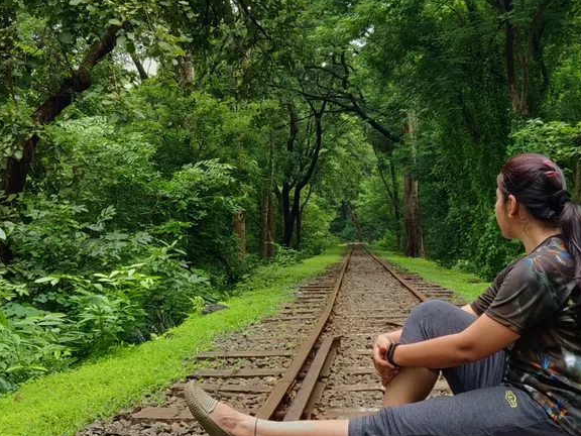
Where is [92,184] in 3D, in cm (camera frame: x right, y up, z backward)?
(-339, 62, -1232)

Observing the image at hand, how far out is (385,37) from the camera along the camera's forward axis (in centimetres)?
1855

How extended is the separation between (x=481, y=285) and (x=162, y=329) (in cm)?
675

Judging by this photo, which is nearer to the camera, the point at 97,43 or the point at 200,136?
the point at 97,43

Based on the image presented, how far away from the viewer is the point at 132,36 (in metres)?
8.58

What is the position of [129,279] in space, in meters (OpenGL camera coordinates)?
(-1.90, -0.70, -8.61)

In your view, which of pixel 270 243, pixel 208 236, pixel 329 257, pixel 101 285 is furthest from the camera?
pixel 329 257

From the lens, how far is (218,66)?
1156cm

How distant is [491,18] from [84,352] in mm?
12968

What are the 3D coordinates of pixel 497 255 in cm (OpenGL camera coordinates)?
(475, -83, -1591)

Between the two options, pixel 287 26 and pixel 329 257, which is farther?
pixel 329 257

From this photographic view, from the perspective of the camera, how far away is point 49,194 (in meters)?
11.0

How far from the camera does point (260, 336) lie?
26.7ft

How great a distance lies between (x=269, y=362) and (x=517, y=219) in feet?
12.5

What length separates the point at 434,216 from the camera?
3460 centimetres

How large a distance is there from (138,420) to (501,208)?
2.83 m

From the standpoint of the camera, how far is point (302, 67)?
21.6 meters

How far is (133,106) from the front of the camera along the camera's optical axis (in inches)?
463

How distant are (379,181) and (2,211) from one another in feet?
153

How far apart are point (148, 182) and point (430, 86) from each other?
9.16m

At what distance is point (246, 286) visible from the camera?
16.2 meters

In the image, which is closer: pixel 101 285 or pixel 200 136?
pixel 101 285

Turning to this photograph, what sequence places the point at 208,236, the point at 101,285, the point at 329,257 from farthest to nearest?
1. the point at 329,257
2. the point at 208,236
3. the point at 101,285
